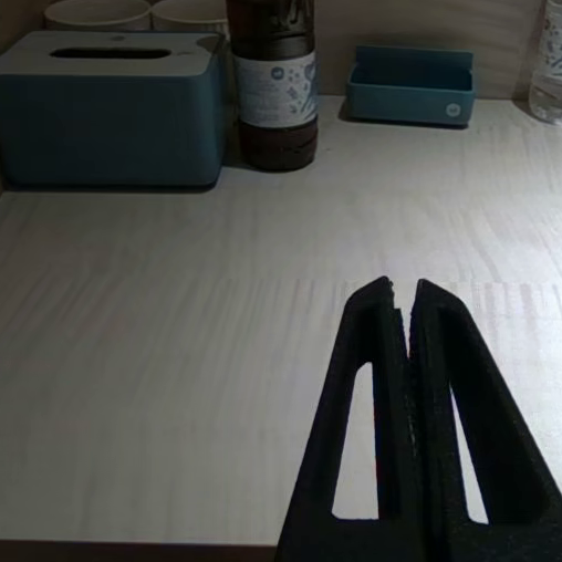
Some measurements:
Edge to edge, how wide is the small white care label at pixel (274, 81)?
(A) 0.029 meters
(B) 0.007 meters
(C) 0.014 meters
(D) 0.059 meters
(D)

